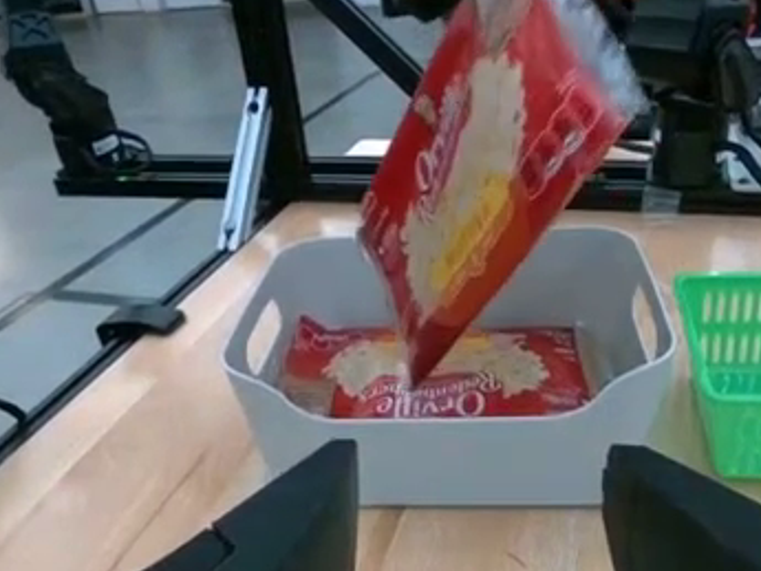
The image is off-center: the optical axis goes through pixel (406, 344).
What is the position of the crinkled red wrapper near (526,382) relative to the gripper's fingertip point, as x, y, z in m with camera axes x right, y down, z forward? 0.045, -0.001, 0.228
